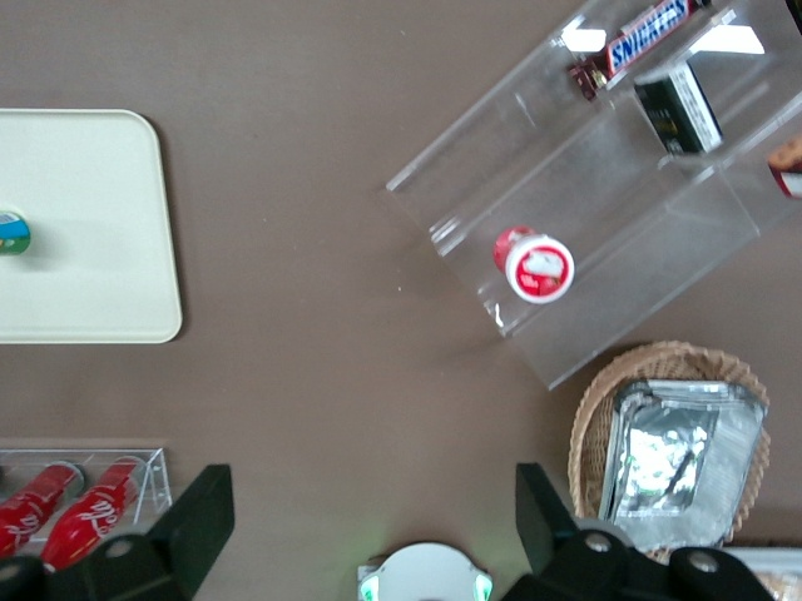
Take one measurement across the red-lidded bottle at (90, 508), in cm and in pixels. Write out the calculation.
Physical span ≈ 4.7 cm
Endpoints: (80, 498), (111, 529)
Apparent span = √((111 − 80)² + (529 − 498)²) = 44 px
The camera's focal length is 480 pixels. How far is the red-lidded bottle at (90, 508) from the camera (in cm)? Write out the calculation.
Depth = focal length × physical span / apparent span = 480 × 4.7 / 44 = 51.3 cm
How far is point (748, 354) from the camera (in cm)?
61.2
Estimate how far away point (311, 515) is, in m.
0.672
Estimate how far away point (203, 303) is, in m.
0.580
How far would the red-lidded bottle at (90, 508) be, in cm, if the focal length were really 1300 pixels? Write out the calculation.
Depth = focal length × physical span / apparent span = 1300 × 4.7 / 44 = 138.9 cm
